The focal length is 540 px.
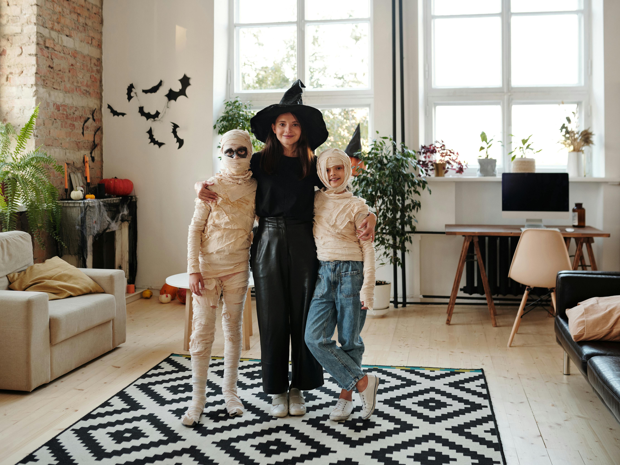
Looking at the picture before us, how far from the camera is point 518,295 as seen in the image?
4.59 m

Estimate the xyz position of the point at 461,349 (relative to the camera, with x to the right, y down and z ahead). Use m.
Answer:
(1.00, 0.78, 3.54)

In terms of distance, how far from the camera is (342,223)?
92.1 inches

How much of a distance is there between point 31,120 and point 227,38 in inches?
82.1

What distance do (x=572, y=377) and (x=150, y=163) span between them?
392 centimetres

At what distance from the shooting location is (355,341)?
238 centimetres

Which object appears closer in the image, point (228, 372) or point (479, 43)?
point (228, 372)

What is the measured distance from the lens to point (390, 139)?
4.36 m

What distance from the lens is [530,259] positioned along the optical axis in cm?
353

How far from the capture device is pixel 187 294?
3.38 m

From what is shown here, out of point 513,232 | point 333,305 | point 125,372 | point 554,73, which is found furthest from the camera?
point 554,73

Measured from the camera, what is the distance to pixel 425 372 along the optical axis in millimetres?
3091

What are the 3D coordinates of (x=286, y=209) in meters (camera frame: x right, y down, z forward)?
(-0.10, -0.10, 2.37)

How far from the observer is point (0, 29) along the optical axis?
4.23m

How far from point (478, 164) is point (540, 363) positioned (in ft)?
7.12

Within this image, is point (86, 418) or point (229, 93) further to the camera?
point (229, 93)

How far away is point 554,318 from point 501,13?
2.76 meters

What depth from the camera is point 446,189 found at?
15.6 feet

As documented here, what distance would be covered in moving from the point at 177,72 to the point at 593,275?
3873mm

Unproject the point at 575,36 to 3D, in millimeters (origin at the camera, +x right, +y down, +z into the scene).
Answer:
(2387, -1763, 4830)

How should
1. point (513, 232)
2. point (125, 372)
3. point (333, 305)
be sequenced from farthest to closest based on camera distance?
point (513, 232), point (125, 372), point (333, 305)

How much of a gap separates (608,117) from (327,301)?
11.3 feet

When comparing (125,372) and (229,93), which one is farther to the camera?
(229,93)
